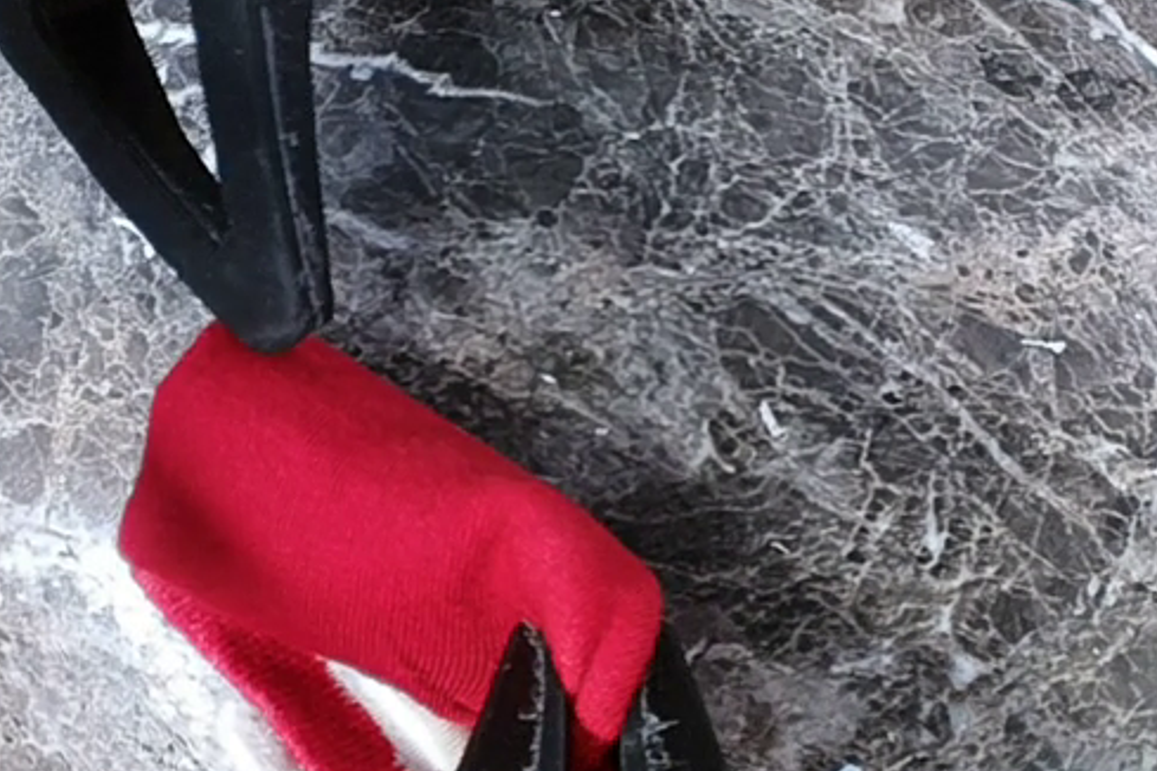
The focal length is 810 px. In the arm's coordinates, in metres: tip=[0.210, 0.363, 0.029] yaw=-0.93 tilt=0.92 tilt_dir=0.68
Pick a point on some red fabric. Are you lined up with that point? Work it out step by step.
Red fabric: at (311, 521)
Where the gripper would land if lowered vertically: (588, 720)
Offset right in the picture ≈ -0.034 m
Offset up in the picture ≈ 0.024 m
Picture right, in the arm's axes = (cos(yaw), sin(yaw)) = (cos(-0.93), sin(-0.93)) = (0.598, -0.802)
Picture up, in the arm's axes = (-sin(yaw), cos(yaw)) = (0.802, 0.598)
Move = offset right · picture right + offset up · picture up = -0.034 · (0.598, -0.802) + 0.024 · (0.802, 0.598) = (-0.001, 0.042) m
New position = tip + move = (0.210, 0.363) + (-0.001, 0.042) = (0.209, 0.405) m
Length of the move = √((-0.001)² + 0.042²) = 0.042 m
Lined up (within 0.02 m)? 0.042 ≥ 0.02, so no
